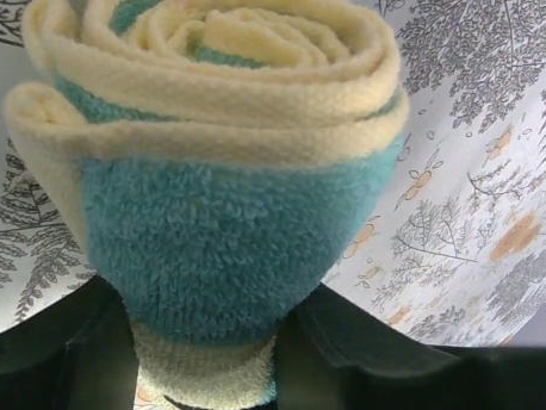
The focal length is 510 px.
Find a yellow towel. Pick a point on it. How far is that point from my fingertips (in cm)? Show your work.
Where the fingertips would meet: pixel (206, 253), depth ≈ 14.9 cm
Yellow towel: pixel (221, 134), depth ≈ 8.5 cm
Forward = object depth - fingertip depth = 8.5 - 14.9 = -6.4 cm
Right of the fingertips ≈ 0.3 cm
Down from the fingertips ≈ -2.8 cm
Total distance = √(forward² + right² + down²) = √((-6.4)² + 0.3² + (-2.8)²) = 7.0 cm
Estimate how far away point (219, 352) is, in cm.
10.6
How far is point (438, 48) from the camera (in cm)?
17.5
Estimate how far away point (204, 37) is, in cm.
9.8
